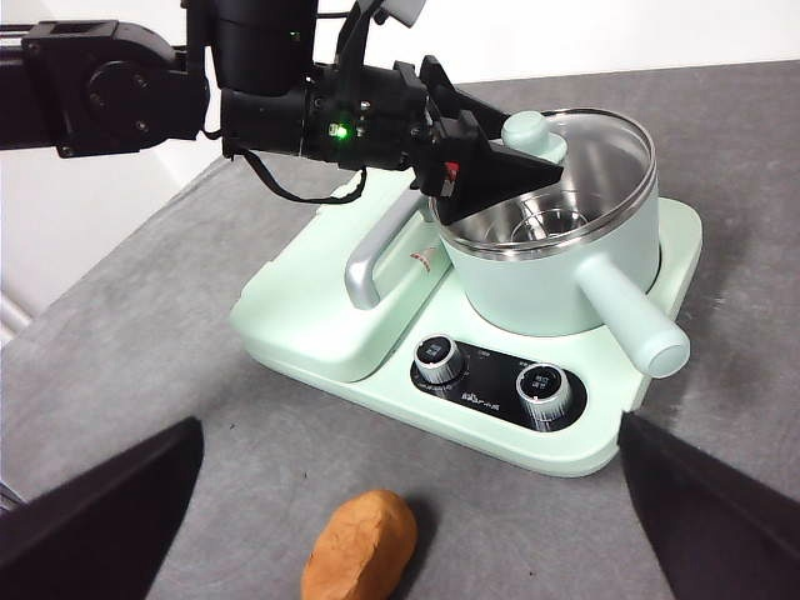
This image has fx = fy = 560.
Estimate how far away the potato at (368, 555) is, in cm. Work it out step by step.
Actual span ≈ 5.8 cm
Opposite edges: (322, 532), (400, 572)
Span in the image = √((400 - 322)² + (572 - 532)²) = 88 px
Depth = focal length · actual span / span in the image = 560 · 5.8 / 88 = 36.9 cm
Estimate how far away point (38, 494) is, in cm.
56.7
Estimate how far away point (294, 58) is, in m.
0.309
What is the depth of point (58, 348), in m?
0.751
